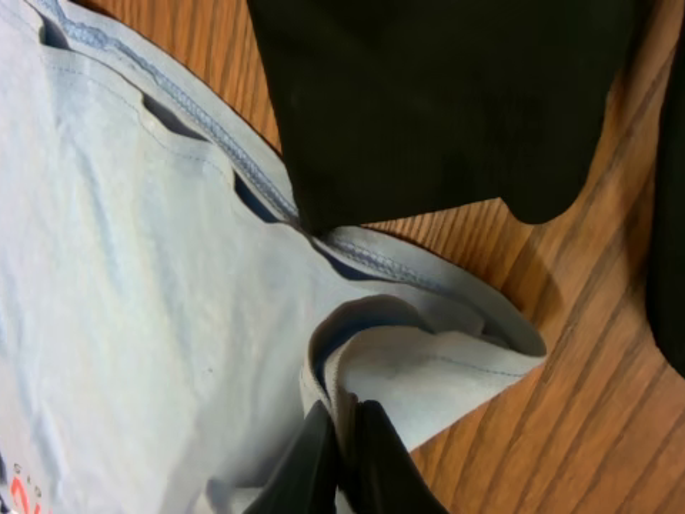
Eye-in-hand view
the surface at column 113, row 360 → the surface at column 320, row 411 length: 10 in.
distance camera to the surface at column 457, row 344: 6 in.
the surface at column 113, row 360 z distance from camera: 11 in.
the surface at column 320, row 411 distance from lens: 3 in.
